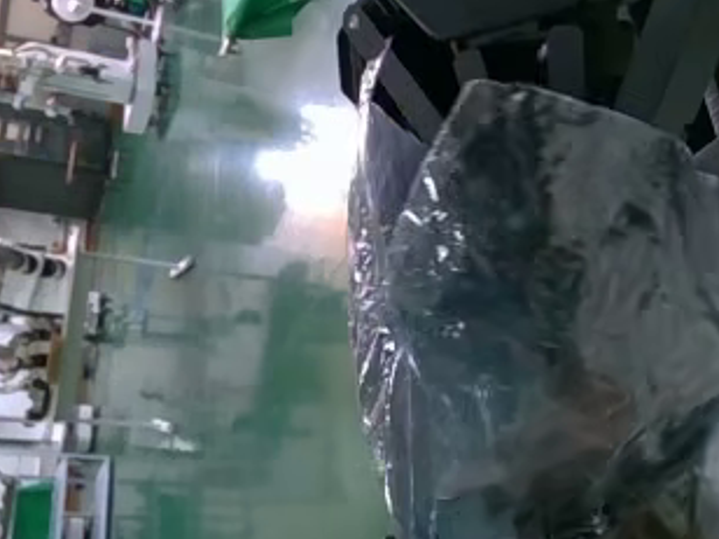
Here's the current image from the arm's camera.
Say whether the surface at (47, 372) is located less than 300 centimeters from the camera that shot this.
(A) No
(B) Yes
(A)
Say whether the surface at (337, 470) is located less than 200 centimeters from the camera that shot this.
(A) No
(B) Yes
(A)
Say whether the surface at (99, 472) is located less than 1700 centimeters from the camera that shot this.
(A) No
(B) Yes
(B)
